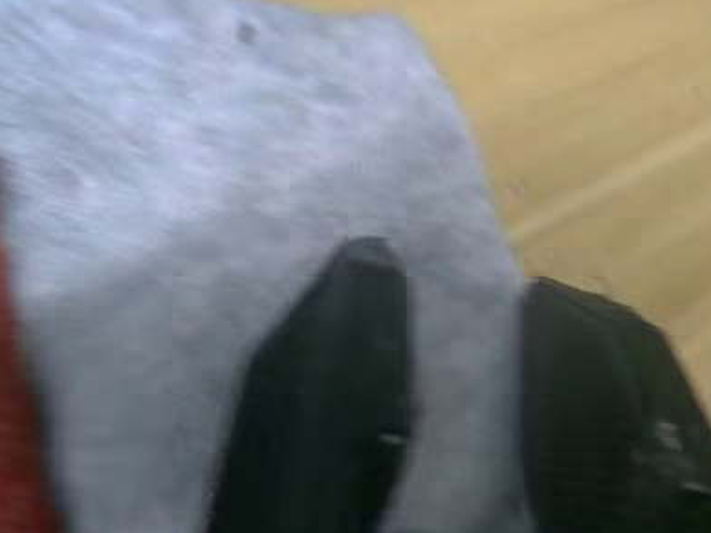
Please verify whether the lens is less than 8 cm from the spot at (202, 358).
No
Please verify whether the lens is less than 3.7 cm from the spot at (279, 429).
No
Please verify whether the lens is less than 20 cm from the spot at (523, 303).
Yes
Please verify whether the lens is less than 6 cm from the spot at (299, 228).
No
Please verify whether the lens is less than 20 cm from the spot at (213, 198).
Yes
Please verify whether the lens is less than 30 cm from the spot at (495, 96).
Yes
